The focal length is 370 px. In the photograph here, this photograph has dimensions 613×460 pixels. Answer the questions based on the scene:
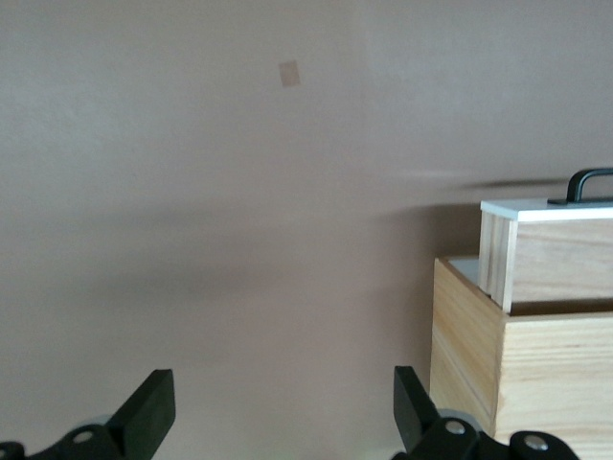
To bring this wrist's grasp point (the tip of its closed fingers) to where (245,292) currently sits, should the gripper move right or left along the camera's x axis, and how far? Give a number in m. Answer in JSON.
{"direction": "left", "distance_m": 0.085}

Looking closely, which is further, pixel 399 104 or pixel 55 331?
pixel 55 331

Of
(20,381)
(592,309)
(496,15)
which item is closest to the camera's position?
(592,309)

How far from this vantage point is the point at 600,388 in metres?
0.363

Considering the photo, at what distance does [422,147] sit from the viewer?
0.505 m

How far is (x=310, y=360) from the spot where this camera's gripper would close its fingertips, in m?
0.441

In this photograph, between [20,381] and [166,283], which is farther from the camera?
[20,381]

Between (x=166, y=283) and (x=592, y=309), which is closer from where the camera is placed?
(x=592, y=309)

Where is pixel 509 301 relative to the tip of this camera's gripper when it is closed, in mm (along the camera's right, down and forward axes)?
(212, 6, 208)

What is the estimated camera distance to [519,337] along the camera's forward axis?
1.147ft

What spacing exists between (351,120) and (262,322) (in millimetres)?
322

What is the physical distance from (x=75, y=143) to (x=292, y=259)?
0.337 metres

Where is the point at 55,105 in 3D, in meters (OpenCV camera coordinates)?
(-0.337, -0.170, 0.487)

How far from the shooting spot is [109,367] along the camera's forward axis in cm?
58.3

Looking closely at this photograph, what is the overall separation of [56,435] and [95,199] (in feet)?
1.354

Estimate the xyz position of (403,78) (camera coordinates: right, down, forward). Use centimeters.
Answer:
(12.3, -20.4, 48.3)

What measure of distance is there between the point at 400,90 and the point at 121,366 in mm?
585

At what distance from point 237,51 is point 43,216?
1.171 ft

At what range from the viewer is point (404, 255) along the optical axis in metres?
0.543

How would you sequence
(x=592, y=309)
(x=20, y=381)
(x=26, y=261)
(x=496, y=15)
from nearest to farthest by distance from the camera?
(x=592, y=309), (x=496, y=15), (x=26, y=261), (x=20, y=381)

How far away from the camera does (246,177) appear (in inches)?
20.18

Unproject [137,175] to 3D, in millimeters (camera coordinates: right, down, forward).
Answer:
(-238, -81, 511)

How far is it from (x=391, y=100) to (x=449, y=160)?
11.6cm

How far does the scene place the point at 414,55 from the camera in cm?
47.6

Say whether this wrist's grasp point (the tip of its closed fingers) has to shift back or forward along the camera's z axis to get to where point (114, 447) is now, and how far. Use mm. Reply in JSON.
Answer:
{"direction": "back", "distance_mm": 65}

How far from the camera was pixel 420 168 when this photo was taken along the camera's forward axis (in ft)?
1.679

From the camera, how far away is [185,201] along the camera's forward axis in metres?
0.520
